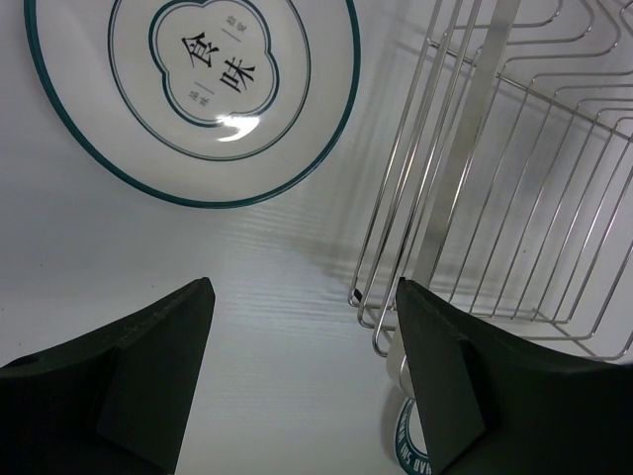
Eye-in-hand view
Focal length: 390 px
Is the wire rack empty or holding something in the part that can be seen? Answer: The visible part of the wire rack is empty.
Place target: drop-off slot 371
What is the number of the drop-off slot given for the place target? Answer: The drop-off slot number is 371.
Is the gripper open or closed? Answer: The gripper is open.
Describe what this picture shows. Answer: A gripper with two black fingers is over a pale surface with a green-rimmed white plate, a metal wire rack, and part of a round green-and-white item at the bottom edge.
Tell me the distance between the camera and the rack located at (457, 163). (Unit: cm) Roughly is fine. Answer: 19
